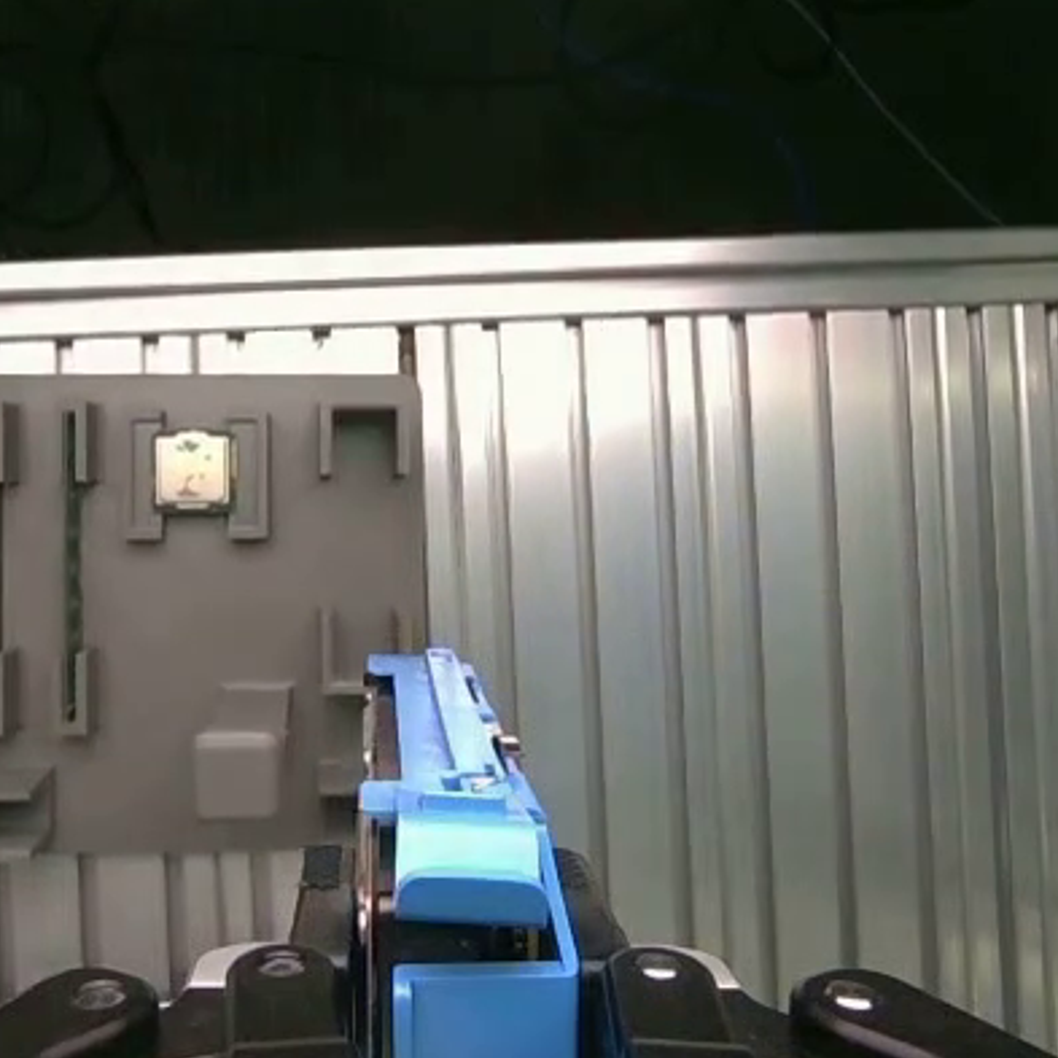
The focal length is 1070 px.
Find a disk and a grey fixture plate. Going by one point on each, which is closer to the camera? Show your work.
Disk: pixel (456, 798), depth ~ 13.4 cm
Grey fixture plate: pixel (197, 623), depth ~ 48.3 cm
Compare the depths: 13.4 < 48.3
Closer to the camera: disk
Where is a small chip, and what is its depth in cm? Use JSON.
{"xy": [189, 472], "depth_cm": 47.3}
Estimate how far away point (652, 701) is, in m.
0.51
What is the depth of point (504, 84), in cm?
133.4
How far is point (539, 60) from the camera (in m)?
1.34
